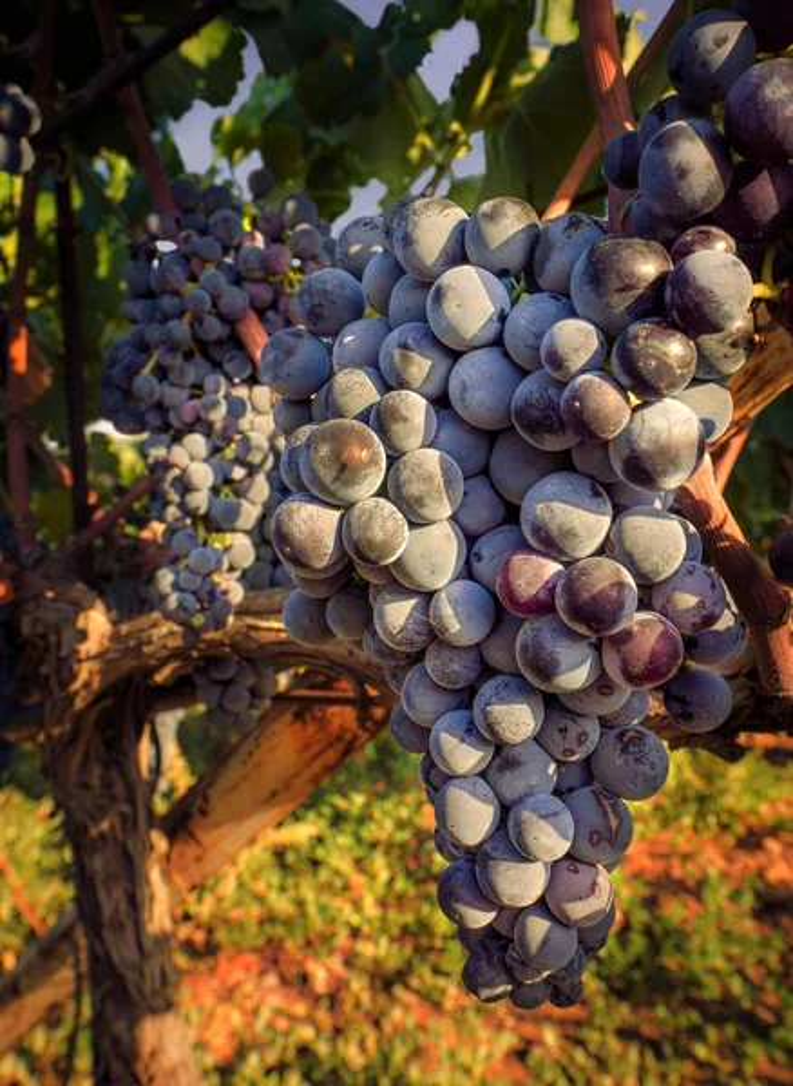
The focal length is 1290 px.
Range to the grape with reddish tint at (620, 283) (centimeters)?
26.0cm
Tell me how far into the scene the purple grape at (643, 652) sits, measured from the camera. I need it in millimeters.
272mm
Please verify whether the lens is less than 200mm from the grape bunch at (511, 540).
nope
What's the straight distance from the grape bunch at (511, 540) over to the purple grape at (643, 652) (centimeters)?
3.8cm
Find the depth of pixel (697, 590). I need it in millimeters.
282mm
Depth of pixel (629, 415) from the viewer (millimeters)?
262mm
